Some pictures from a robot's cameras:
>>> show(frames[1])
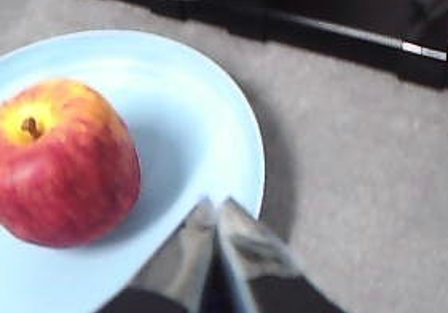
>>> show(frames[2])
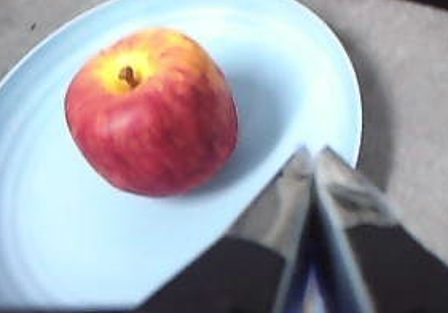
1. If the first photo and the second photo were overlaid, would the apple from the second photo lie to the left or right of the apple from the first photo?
Right.
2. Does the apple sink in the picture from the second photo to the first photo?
Yes.
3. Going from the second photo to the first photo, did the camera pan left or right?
Right.
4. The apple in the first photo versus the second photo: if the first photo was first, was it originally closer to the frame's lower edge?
Yes.
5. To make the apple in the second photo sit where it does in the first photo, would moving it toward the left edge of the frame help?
Yes.
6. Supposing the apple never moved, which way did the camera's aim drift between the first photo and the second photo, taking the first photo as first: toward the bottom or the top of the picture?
The bottom.
